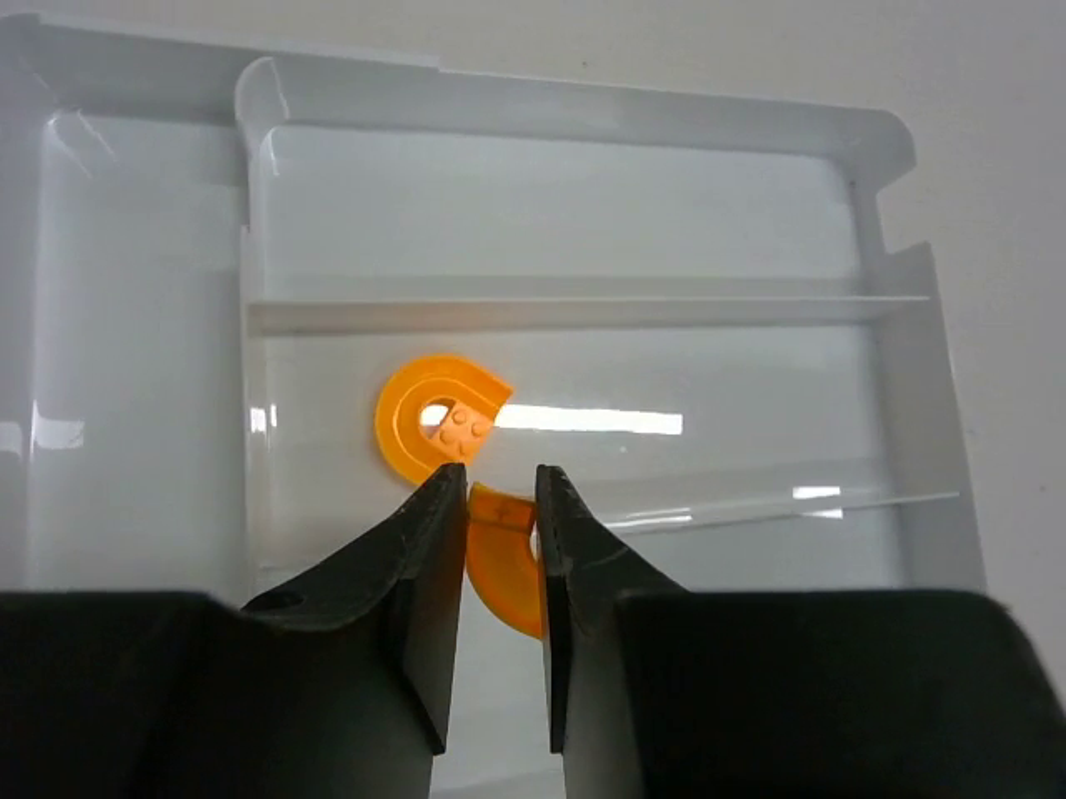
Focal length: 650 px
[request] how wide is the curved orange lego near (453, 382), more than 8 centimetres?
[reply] no
